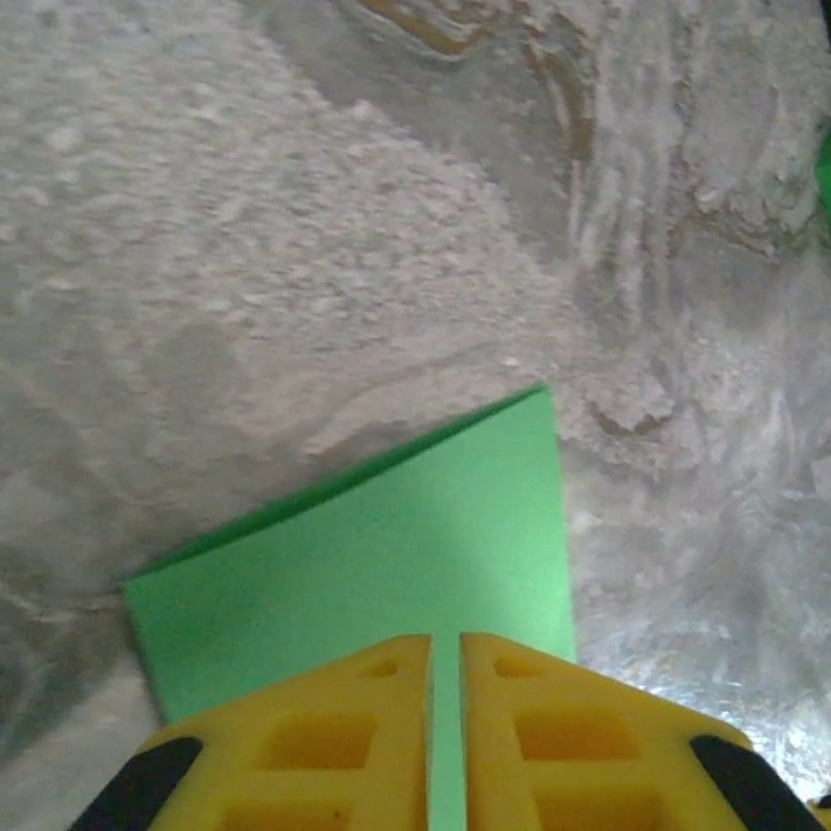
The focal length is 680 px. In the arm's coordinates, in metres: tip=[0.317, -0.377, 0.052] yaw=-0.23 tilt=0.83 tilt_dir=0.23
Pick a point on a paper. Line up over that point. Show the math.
Paper: pixel (374, 556)
Going straight down, the gripper lands at: (312, 606)
Offset right in the image ≈ 0.014 m
Offset up in the image ≈ 0.006 m
Image right, in the arm's axes = (cos(yaw), sin(yaw)) = (cos(-0.23), sin(-0.23)) = (0.974, -0.228)
Image up, in the arm's axes = (-sin(yaw), cos(yaw)) = (0.228, 0.974)
Move = offset right × image right + offset up × image up = 0.014 × (0.974, -0.228) + 0.006 × (0.228, 0.974) = (0.015, 0.003) m
Target = tip + move = (0.317, -0.377) + (0.015, 0.003) = (0.332, -0.374) m
Distance to move = √(0.015² + 0.003²) = 0.015 m
Already lined up (within 0.02 m)? 0.015 < 0.02, so yes
